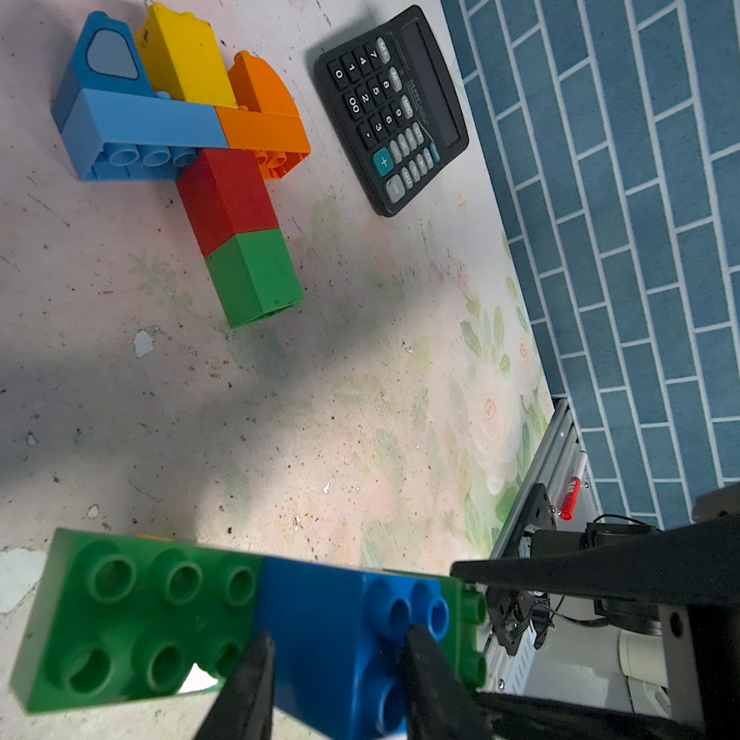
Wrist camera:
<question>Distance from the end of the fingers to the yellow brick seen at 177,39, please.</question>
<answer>23.9 centimeters from the fingertips.</answer>
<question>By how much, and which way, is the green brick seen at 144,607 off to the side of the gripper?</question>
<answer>Around 4.3 centimeters to the left.</answer>
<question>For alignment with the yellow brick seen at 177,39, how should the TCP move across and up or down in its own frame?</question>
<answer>The gripper should go 7.4 centimeters to the left and 14.0 centimeters up.</answer>
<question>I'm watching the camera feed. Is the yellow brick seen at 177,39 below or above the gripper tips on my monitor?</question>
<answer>The yellow brick seen at 177,39 appears above the gripper tips in the 2D image.</answer>
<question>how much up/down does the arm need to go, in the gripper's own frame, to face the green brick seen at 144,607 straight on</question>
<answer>0.8 centimeters up in the tool frame.</answer>
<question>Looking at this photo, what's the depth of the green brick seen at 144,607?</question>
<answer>It's 9.1 centimeters away.</answer>
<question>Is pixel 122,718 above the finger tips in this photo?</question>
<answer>No.</answer>
